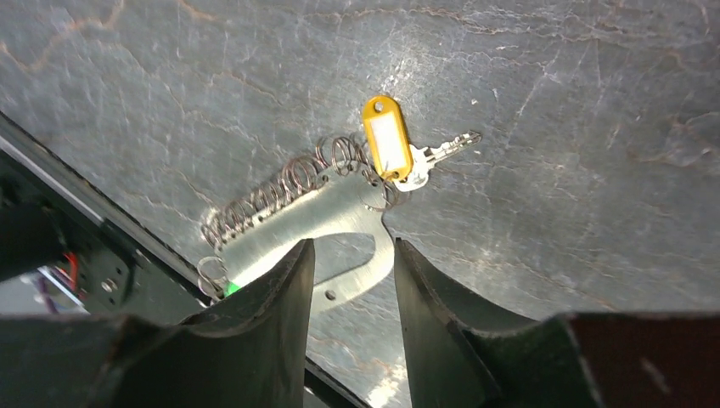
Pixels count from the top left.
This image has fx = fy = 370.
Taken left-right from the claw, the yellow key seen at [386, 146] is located 1.9 cm to the right.
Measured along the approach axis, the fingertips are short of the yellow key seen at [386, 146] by 7.6 cm.
